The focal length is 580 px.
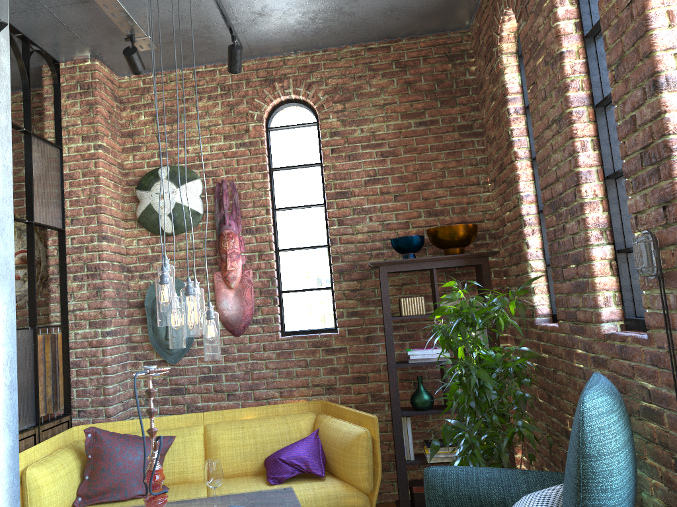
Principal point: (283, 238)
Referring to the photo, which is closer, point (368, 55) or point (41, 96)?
point (368, 55)

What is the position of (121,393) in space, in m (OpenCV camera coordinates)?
(-1.13, 1.09, 4.07)

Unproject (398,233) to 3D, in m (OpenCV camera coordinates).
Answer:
(0.81, -0.04, 4.12)

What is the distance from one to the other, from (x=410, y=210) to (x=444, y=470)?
2.02 metres

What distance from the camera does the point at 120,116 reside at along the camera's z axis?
14.8 ft

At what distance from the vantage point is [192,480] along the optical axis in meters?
3.69

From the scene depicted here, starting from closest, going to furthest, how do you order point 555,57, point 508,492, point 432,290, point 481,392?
point 508,492, point 555,57, point 481,392, point 432,290

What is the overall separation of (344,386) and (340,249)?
3.16 ft

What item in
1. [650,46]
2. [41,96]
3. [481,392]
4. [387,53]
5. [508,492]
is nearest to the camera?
[650,46]

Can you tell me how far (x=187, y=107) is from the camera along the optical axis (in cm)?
444

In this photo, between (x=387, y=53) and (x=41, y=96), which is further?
(x=41, y=96)

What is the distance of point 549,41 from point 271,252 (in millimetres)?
2294

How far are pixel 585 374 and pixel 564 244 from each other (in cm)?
59

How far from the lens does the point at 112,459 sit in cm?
339

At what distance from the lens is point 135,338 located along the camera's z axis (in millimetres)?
4307

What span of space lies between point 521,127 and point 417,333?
1.52 m

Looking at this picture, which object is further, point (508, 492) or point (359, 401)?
point (359, 401)

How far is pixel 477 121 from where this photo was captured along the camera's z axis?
13.6 feet

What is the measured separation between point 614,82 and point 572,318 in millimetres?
1121

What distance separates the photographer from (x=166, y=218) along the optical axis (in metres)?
4.25

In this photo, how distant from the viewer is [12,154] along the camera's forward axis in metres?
4.61

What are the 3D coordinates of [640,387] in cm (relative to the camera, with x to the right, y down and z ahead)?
(126, 53, 206)

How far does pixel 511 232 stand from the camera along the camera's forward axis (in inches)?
142
